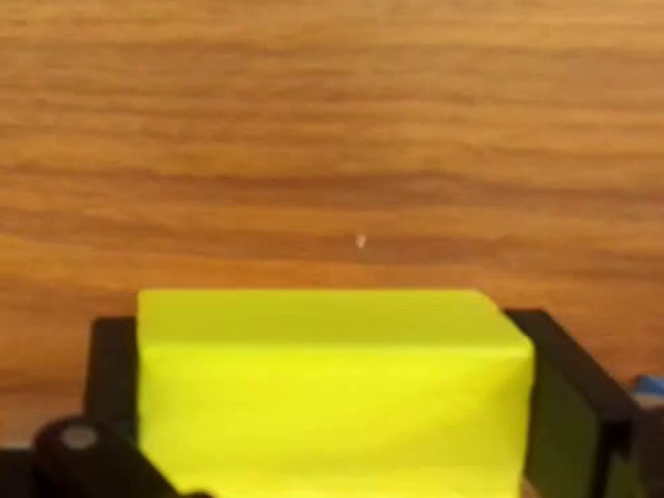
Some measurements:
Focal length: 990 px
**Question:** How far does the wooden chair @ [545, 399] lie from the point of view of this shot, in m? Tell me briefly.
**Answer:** The camera can't see the wooden chair from here.

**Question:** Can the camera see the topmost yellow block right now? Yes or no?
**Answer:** Yes

